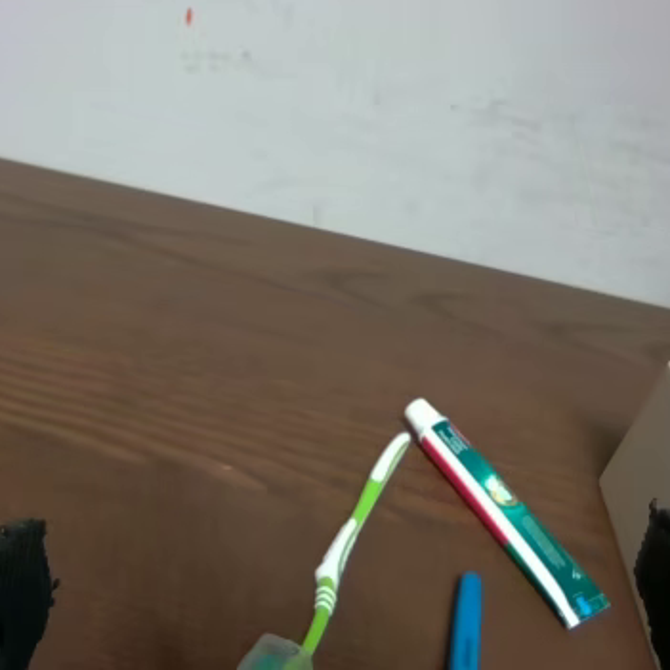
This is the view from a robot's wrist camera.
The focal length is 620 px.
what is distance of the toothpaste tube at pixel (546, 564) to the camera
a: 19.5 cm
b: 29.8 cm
b
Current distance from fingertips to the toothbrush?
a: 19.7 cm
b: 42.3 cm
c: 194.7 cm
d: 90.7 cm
a
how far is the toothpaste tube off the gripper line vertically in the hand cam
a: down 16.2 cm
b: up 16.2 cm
a
